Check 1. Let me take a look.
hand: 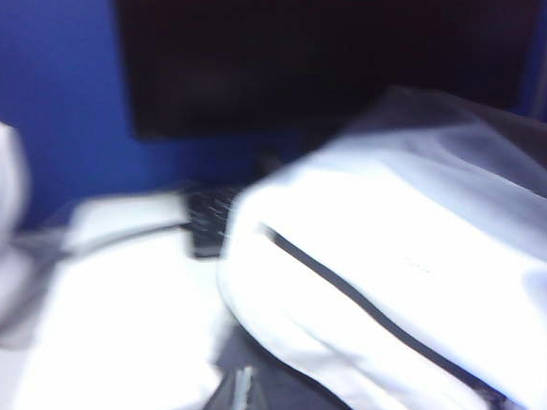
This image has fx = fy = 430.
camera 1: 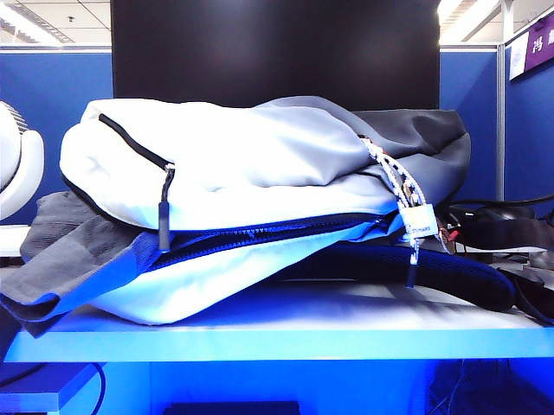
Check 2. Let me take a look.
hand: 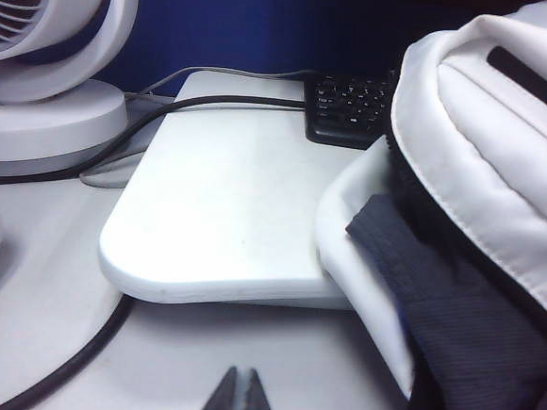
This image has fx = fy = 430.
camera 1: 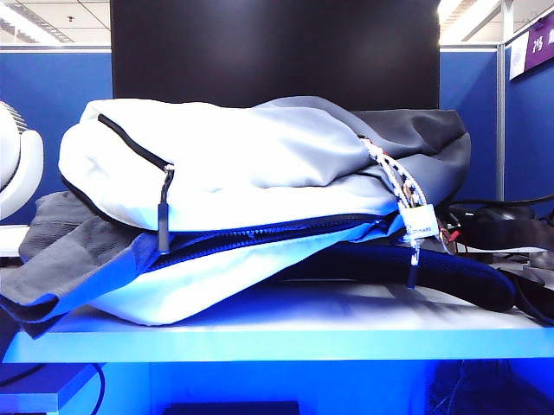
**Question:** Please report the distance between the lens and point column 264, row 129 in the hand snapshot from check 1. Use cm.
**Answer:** 62.5

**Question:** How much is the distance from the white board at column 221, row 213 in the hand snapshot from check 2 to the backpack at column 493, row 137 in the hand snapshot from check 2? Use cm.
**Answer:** 18.9

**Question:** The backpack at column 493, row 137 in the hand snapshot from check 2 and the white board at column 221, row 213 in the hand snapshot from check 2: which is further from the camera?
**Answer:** white board

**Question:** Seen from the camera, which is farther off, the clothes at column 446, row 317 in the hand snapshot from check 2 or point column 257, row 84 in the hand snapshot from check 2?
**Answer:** point column 257, row 84 in the hand snapshot from check 2

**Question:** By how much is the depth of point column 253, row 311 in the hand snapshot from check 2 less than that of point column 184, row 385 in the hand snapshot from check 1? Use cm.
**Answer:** 6.5

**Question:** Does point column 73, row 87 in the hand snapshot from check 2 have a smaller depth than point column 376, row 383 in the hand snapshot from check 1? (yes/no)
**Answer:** no

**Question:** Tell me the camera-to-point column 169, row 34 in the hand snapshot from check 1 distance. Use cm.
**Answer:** 53.8

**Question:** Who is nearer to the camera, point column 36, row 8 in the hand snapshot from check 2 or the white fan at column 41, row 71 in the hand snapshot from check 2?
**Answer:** point column 36, row 8 in the hand snapshot from check 2

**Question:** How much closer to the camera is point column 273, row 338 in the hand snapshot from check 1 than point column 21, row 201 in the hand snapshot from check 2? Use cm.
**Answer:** 8.9

